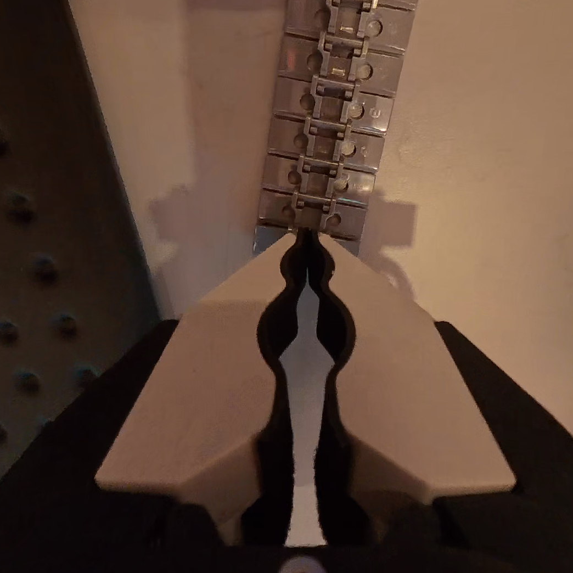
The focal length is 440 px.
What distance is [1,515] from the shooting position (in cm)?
6.2

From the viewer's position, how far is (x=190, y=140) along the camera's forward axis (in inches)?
6.07

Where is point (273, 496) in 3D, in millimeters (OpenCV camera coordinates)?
(-6, 96, 205)

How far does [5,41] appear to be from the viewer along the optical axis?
132 mm

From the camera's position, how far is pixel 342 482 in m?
0.076

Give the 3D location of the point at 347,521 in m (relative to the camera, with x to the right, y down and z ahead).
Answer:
(0.029, 0.109, 0.206)

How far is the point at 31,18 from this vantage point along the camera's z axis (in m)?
0.133

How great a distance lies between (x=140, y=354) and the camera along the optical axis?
87mm

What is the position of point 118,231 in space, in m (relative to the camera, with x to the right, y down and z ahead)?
(-0.059, -0.020, 0.159)

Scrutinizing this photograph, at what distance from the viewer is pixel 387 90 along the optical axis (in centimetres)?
13.8

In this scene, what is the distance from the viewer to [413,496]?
0.064 m

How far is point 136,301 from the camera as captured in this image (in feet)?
0.548
